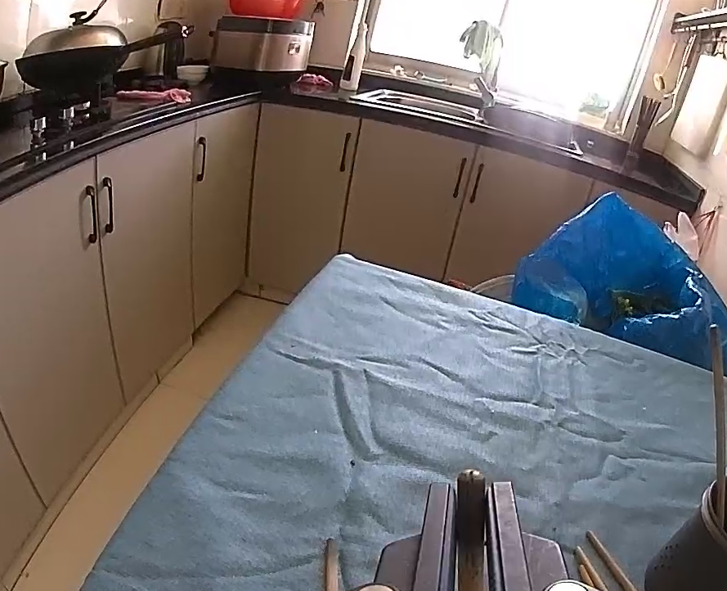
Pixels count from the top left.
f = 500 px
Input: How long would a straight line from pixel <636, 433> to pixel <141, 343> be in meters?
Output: 1.25 m
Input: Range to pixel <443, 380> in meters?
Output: 0.50 m
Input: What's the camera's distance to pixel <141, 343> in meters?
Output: 1.31 m
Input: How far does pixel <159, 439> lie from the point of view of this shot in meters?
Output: 1.27 m
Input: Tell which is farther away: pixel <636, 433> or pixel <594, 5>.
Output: Pixel <594, 5>
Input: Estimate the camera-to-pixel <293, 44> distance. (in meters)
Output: 1.50 m
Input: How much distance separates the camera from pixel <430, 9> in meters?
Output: 1.88 m
